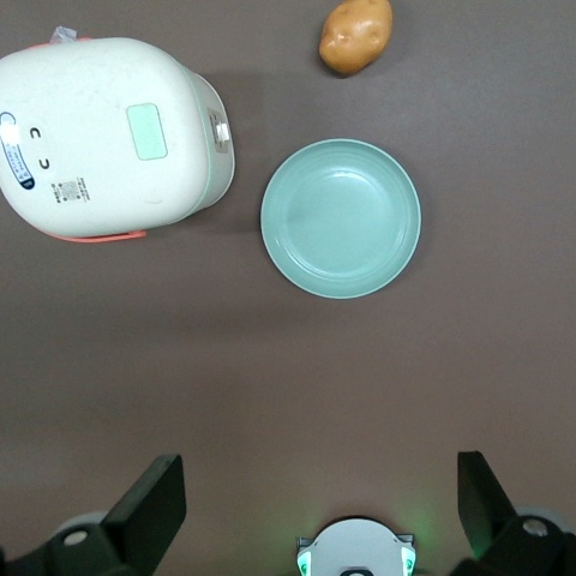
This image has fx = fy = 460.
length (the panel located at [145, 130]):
1.7 inches
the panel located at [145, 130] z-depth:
15.2 inches
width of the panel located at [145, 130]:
1.0 inches
